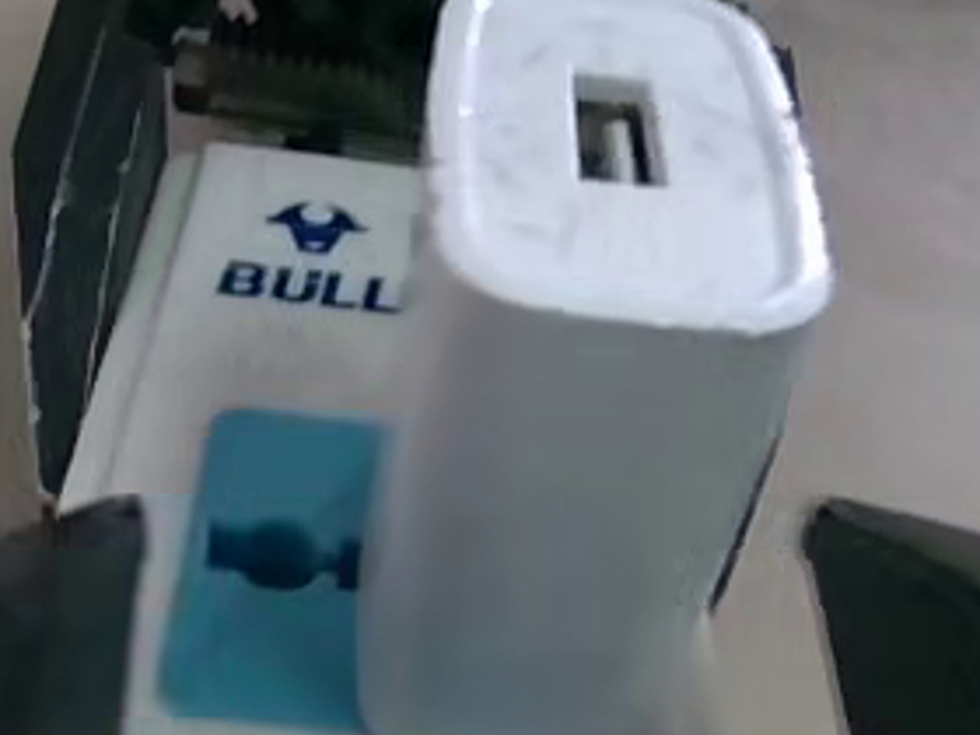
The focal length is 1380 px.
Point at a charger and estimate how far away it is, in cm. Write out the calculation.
Pixel: (624, 260)
Opposite edges: (402, 362), (780, 414)
Apparent span = √((780 - 402)² + (414 - 362)²) = 382 px
Actual span ≈ 2.3 cm
Distance from the camera = focal length · actual span / apparent span = 1380 · 2.3 / 382 = 8.3 cm
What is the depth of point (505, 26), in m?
0.09
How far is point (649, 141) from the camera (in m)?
0.09
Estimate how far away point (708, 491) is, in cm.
8.2
